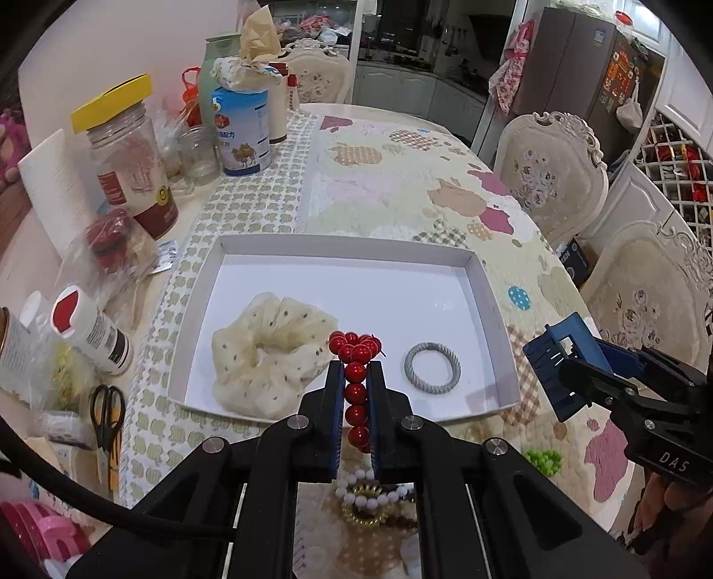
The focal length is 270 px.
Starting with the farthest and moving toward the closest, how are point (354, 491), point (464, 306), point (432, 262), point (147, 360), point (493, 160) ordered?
point (493, 160) > point (432, 262) > point (464, 306) > point (147, 360) > point (354, 491)

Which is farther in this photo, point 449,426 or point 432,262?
point 432,262

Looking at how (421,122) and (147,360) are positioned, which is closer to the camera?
(147,360)

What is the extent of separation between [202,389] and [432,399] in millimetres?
230

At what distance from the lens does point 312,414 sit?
87mm

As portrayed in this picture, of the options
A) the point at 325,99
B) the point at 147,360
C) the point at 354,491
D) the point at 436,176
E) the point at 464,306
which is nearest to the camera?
the point at 354,491

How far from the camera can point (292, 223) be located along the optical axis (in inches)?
14.82

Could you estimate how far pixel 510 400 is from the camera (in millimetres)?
238

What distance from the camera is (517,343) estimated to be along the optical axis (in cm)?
30.2

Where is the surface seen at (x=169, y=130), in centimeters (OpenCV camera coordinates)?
(-35.9, -32.5, 35.8)

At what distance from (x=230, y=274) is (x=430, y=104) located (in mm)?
3447

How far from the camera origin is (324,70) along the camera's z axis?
3.378 feet

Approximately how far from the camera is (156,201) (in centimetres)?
30.8

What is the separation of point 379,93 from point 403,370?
3317 millimetres

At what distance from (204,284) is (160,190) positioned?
0.620ft

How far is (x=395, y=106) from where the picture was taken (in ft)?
8.708

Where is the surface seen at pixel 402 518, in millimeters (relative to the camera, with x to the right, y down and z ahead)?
(40, 192, 181)

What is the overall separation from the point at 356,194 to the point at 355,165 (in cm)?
10.9

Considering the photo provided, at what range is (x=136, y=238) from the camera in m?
0.264

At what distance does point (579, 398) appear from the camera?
4.72 inches

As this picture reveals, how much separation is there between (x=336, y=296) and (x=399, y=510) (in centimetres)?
23.4

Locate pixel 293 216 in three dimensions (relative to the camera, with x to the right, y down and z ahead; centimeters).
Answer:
(-9.3, -12.4, 38.8)

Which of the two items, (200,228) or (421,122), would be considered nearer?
(200,228)
